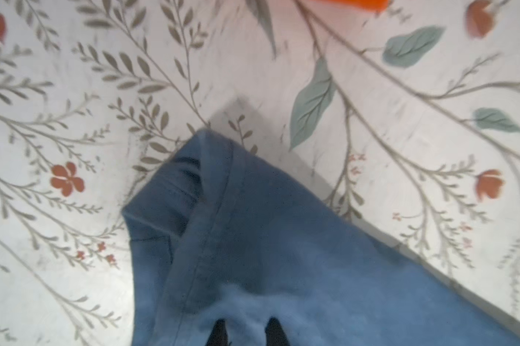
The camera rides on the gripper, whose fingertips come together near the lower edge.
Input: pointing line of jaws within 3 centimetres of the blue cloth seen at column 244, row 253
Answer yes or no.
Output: yes
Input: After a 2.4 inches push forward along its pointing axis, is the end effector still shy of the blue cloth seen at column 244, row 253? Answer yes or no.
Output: no
